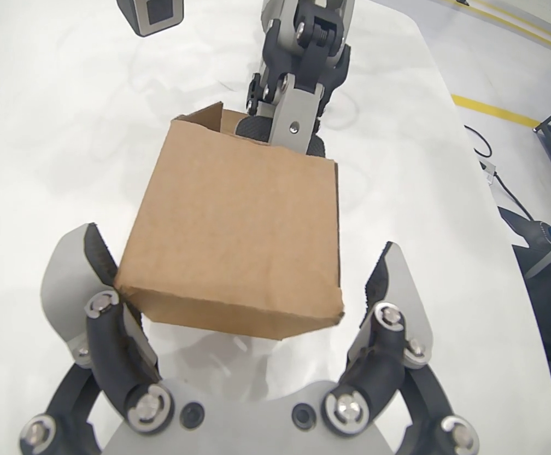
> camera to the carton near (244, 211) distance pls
103mm
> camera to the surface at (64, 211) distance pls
160mm
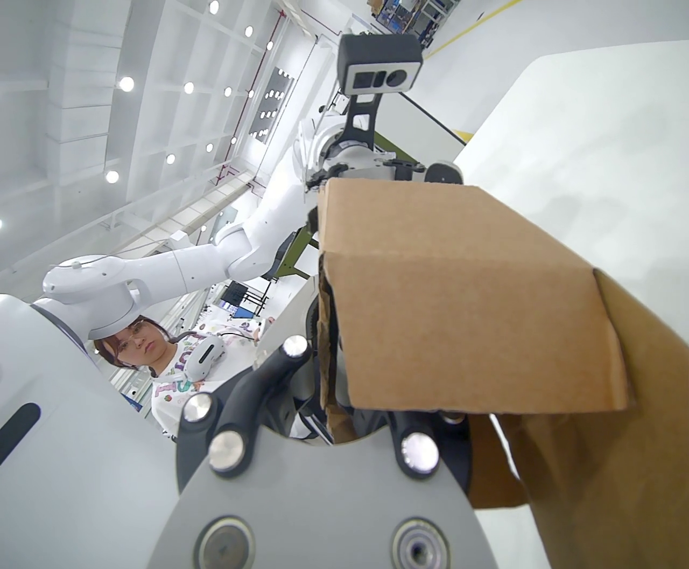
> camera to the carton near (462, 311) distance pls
70mm
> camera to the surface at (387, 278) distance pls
72mm
